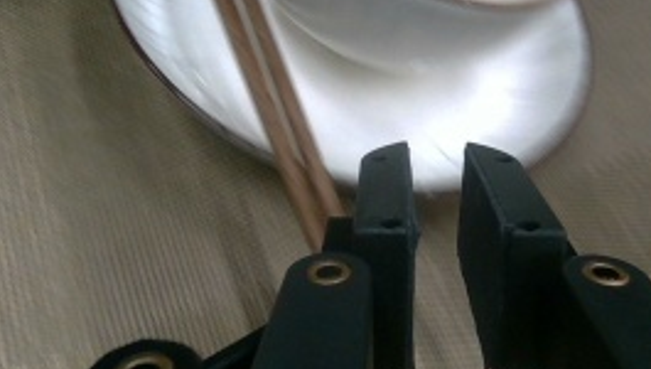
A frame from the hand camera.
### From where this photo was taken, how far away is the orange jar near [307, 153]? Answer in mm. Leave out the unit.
Orange jar not visible.

### depth of the chopsticks near [241, 30]
Answer in mm. Leave out the unit.
179

